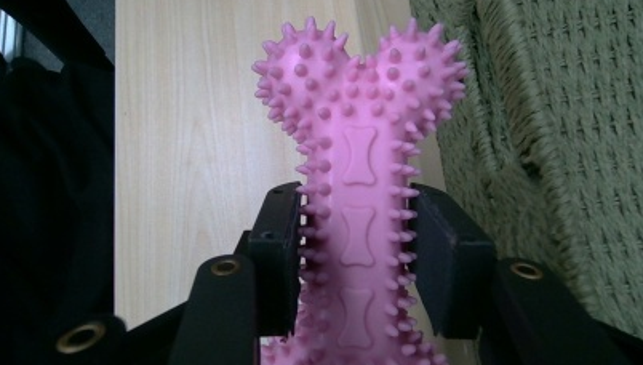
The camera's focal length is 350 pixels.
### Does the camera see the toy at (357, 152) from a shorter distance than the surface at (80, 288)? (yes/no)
Yes

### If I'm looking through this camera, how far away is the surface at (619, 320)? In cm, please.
It's 20.3 cm away.

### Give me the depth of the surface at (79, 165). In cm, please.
Looks like 33.8 cm.

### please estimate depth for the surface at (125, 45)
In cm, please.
I'd estimate 29.3 cm.

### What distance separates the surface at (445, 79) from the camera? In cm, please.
The camera is 7.7 cm from the surface at (445, 79).

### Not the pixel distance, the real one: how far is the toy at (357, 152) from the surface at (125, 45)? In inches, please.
That's roughly 11.8 in.

